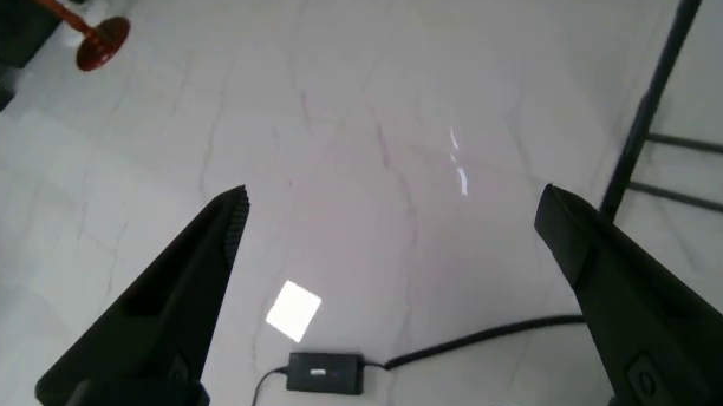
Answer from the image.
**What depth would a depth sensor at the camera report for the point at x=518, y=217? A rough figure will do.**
1.0 metres

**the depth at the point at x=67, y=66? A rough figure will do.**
2.3 metres

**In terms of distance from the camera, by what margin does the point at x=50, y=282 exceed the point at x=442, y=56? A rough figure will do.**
0.3 metres

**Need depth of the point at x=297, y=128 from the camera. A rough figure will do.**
1.4 metres

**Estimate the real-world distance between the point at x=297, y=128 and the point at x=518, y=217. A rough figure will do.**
0.8 metres

